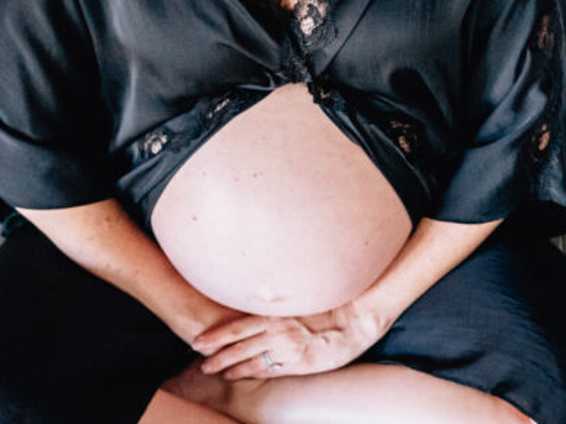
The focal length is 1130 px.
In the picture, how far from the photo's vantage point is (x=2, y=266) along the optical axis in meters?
1.18

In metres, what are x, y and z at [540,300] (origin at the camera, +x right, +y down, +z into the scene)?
(0.27, 0.09, 1.19)

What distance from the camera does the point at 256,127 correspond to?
111 centimetres

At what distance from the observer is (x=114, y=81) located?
3.80ft

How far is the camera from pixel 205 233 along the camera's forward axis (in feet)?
3.78

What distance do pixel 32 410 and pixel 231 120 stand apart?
338mm

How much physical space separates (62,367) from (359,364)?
0.33 metres

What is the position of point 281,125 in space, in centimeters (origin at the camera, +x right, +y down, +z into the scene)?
(0, -9, 111)

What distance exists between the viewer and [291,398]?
123cm

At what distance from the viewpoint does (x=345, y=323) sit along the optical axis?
1.25 m

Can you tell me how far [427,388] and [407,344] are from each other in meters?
0.07

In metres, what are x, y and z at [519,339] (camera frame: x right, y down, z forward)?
(0.24, 0.13, 1.17)

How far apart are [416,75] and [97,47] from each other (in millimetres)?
324

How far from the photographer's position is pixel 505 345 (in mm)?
1173

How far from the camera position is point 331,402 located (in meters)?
1.22

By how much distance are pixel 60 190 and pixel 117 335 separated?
0.16m

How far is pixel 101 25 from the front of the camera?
3.65 ft

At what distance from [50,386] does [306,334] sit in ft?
0.93
